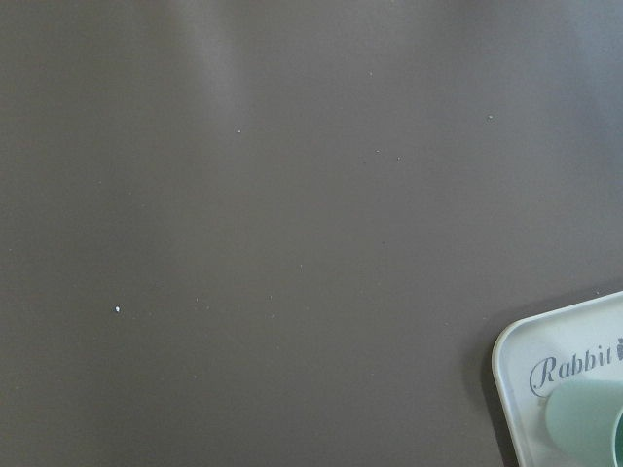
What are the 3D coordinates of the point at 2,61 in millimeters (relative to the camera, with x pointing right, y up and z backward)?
(-232, 131, -337)

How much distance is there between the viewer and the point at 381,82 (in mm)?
366

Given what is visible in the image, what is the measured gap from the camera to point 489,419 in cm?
33.9

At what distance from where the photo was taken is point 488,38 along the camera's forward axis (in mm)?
383

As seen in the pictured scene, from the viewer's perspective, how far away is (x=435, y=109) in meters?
0.368

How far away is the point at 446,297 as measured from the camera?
1.141 feet

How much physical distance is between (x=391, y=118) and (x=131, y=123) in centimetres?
20.1

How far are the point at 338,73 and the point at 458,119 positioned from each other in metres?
0.104

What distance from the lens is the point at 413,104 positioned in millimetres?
367

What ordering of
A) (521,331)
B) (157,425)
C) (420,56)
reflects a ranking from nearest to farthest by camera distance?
(157,425) → (521,331) → (420,56)

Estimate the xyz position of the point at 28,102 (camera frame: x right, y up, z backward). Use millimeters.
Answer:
(-210, 99, -335)

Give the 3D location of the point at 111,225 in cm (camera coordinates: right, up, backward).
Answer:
(-14.6, 0.8, -32.9)

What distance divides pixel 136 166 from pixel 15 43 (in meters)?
0.133

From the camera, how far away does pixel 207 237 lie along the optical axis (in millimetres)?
335

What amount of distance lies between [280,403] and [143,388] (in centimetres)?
9.7

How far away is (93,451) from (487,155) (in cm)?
36.5

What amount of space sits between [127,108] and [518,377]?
360mm

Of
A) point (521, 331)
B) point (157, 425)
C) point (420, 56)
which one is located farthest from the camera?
point (420, 56)

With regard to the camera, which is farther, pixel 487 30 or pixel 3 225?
pixel 487 30

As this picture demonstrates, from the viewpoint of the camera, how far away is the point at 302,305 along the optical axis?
33.5cm

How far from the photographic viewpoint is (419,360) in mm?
339

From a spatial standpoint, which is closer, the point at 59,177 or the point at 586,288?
the point at 59,177
